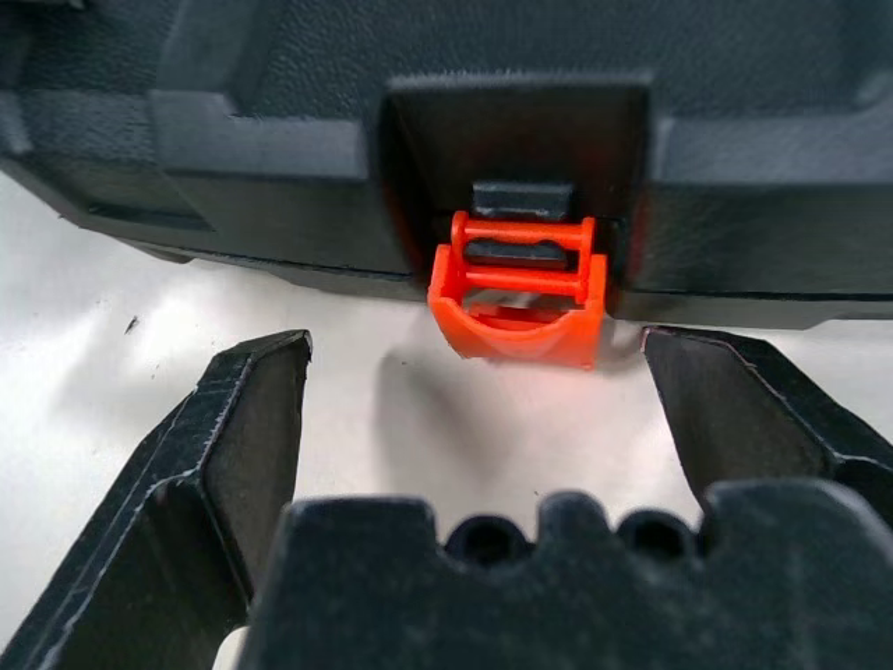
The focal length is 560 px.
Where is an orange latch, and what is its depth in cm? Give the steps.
Pixel: (491, 331)
Edges: (432, 278), (603, 294)
Apparent size = √((603 - 432)² + (294 - 278)²) = 172 px
Physical size ≈ 2.8 cm
Distance = focal length × physical size / apparent size = 560 × 2.8 / 172 = 9.1 cm
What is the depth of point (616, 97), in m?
0.068
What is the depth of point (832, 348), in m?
0.109
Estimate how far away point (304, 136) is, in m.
0.077
